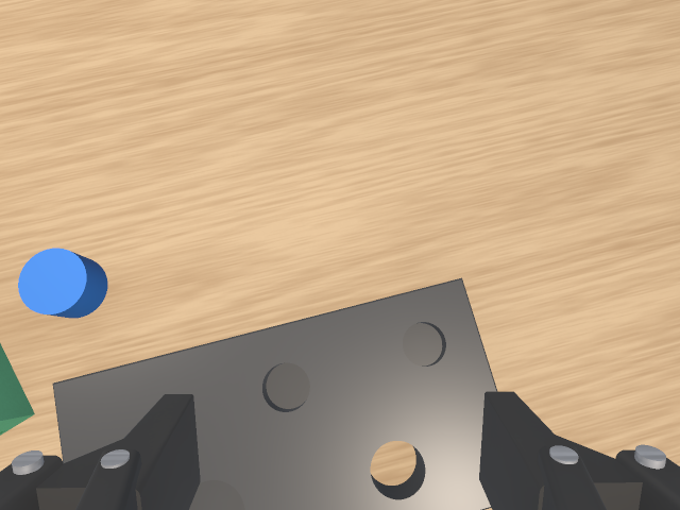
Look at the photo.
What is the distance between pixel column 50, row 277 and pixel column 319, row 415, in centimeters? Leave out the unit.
8.9

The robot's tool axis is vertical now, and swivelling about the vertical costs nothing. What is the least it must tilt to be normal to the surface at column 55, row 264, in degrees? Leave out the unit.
0

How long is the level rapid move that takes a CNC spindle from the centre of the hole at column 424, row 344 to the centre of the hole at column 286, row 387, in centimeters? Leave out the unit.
4.1

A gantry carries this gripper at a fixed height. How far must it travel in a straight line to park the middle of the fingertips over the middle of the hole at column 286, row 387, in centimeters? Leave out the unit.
1.8

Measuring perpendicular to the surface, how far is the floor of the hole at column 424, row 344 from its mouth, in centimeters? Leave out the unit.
0.5

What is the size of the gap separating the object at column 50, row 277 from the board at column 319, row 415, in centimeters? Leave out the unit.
1.9

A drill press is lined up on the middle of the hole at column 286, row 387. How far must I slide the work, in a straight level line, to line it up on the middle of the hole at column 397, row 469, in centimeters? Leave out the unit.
3.8

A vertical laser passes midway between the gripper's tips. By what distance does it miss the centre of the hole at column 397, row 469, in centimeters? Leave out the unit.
2.0

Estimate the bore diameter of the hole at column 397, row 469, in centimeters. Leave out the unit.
1.5

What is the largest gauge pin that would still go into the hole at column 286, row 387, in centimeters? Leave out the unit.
1.4

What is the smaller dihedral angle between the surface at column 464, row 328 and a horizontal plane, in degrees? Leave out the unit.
0

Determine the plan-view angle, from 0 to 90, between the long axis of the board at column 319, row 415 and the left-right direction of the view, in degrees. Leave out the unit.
14

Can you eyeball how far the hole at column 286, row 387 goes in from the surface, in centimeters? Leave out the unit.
0.9

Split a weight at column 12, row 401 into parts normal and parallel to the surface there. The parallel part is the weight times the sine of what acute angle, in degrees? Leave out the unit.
90

